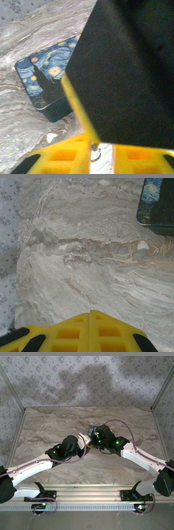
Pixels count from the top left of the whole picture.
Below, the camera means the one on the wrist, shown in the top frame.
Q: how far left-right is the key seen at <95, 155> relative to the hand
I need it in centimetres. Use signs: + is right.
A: -1.0
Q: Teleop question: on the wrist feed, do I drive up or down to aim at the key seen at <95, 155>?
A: down
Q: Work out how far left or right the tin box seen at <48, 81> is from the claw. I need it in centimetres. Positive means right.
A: -9.5
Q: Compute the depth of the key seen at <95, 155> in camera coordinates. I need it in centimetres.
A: 26.2
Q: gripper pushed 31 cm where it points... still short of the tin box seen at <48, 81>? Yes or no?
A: no
